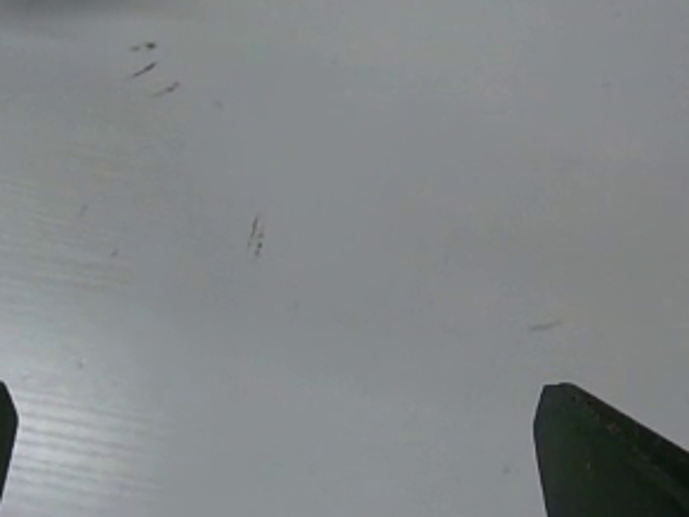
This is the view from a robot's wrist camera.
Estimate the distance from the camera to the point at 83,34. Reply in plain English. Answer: About 39.8 centimeters from the camera.
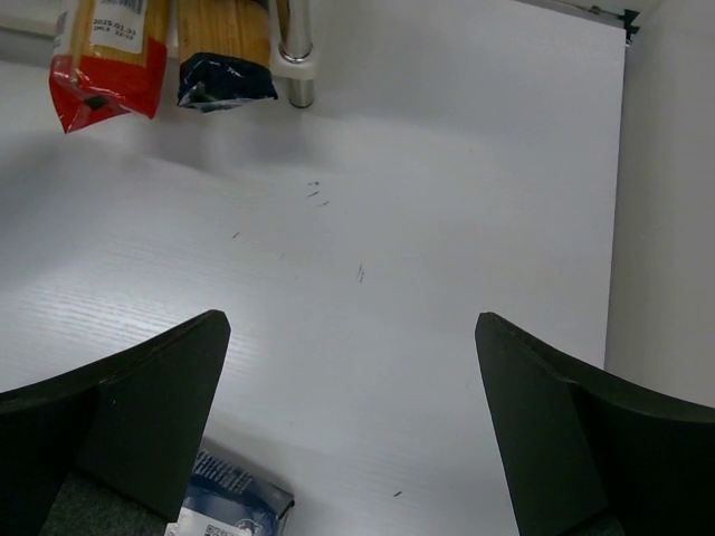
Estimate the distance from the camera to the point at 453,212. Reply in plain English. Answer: About 42.2 centimeters from the camera.
